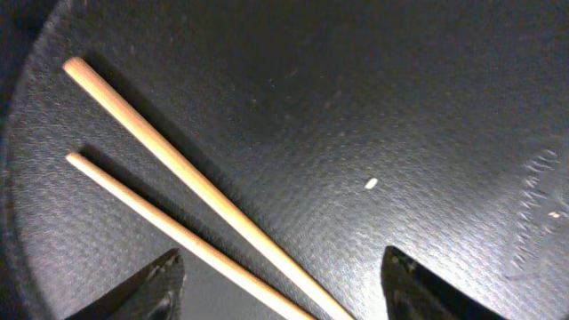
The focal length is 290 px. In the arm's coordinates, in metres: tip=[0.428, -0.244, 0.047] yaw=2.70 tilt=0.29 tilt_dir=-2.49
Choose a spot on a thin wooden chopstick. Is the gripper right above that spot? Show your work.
Thin wooden chopstick: at (77, 69)
Going straight down, the gripper lands at: (270, 210)
Gap right in the picture ≈ -0.079 m
Gap up in the picture ≈ 0.064 m
Picture right, in the arm's axes = (cos(yaw), sin(yaw)) = (cos(2.70), sin(2.70)) = (-0.904, 0.427)
Picture up, in the arm's axes = (-sin(yaw), cos(yaw)) = (-0.427, -0.904)
Move = gap right * picture right + gap up * picture up = -0.079 * (-0.904, 0.427) + 0.064 * (-0.427, -0.904) = (0.044, -0.092) m
New position = tip + move = (0.428, -0.244) + (0.044, -0.092) = (0.472, -0.336) m
Distance to move = sqrt(0.044^2 + (-0.092)^2) = 0.102 m
Lined up (within 0.02 m)? 0.102 >= 0.02, so no
